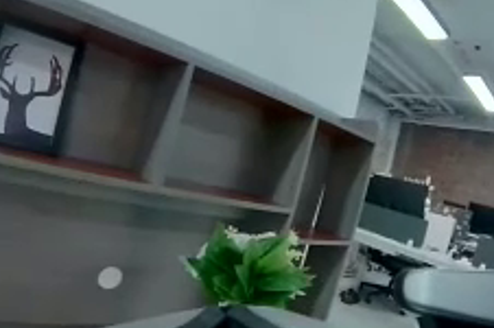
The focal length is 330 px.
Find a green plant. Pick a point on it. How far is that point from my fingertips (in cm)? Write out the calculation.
Where the fingertips would meet: at (257, 298), depth ≈ 11.0 cm
Green plant: at (248, 265), depth ≈ 42.3 cm
Forward = object depth - fingertip depth = 42.3 - 11.0 = 31.3 cm
Right of the fingertips ≈ 1.0 cm
Down from the fingertips ≈ 10.5 cm
Distance = √(forward² + right² + down²) = √(31.3² + 1.0² + 10.5²) = 33.0 cm
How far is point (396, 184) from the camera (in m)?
2.78
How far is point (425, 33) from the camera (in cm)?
242.2
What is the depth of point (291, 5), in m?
0.81
